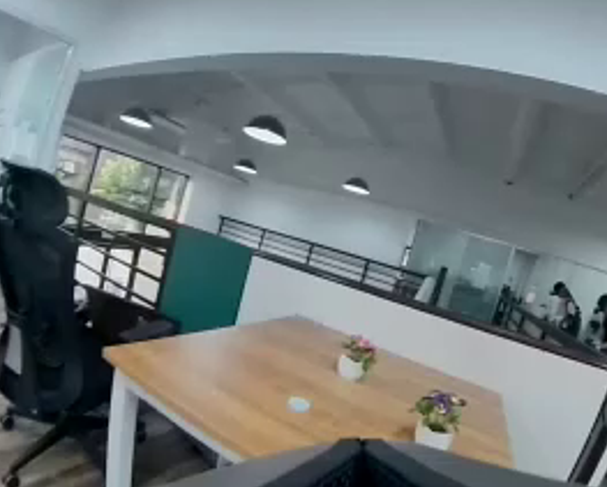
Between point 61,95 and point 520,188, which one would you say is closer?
point 61,95

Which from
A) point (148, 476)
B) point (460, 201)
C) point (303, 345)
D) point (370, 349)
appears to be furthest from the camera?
point (460, 201)

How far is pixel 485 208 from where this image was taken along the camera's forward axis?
5.963 m

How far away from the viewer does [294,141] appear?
7.272m

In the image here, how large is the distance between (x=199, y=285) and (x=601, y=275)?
653.3 centimetres

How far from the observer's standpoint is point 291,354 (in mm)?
1095

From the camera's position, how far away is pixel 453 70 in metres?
1.531

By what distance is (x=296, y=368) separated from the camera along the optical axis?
991 millimetres

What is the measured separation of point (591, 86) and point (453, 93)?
344.7 centimetres

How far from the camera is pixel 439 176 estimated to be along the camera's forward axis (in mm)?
6398

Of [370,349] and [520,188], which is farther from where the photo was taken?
[520,188]

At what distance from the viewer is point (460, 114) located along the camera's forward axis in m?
4.660

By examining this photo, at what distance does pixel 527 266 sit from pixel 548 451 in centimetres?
543.0

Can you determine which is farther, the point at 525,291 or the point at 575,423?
the point at 525,291

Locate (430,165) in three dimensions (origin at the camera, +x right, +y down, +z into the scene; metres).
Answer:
(2.453, -1.581, 6.482)

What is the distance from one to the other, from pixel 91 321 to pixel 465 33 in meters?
2.300

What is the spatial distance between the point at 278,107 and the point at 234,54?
14.040 feet

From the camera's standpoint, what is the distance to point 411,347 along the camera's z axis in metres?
1.399

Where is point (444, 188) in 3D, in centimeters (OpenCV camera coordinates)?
(268.9, -111.1, 634.4)

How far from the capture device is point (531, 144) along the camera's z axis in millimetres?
4598

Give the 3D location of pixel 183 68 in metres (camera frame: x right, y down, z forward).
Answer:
(-0.952, -1.362, 2.575)

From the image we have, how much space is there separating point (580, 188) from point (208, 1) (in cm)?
613.8

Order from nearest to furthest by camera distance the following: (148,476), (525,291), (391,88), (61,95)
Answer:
(148,476)
(61,95)
(391,88)
(525,291)
